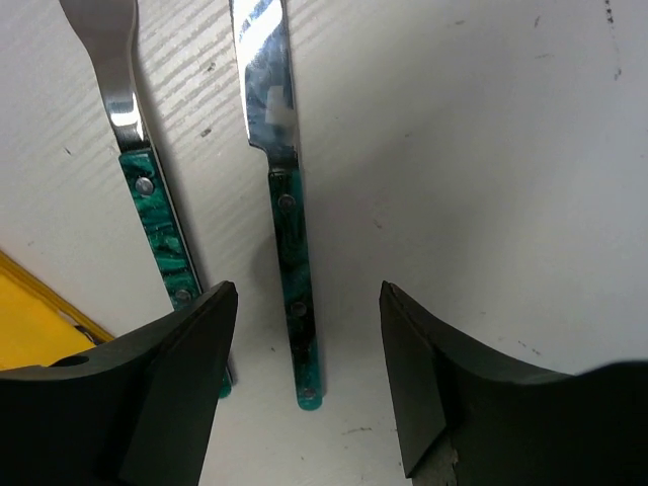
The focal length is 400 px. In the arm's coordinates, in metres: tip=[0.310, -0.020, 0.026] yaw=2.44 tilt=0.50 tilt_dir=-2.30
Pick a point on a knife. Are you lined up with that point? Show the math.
Knife: at (261, 46)
Where the gripper would land: (308, 278)
Error right in the image ≈ -0.016 m
Error up in the image ≈ 0.085 m
Image right, in the arm's axes = (cos(yaw), sin(yaw)) = (cos(2.44), sin(2.44)) = (-0.764, 0.645)
Image up, in the arm's axes = (-sin(yaw), cos(yaw)) = (-0.645, -0.764)
Move = error right * image right + error up * image up = -0.016 * (-0.764, 0.645) + 0.085 * (-0.645, -0.764) = (-0.043, -0.075) m
Target = tip + move = (0.310, -0.020) + (-0.043, -0.075) = (0.267, -0.095) m
Length of the move = sqrt((-0.043)^2 + (-0.075)^2) = 0.086 m
Lined up (within 0.02 m)? 0.086 >= 0.02, so no
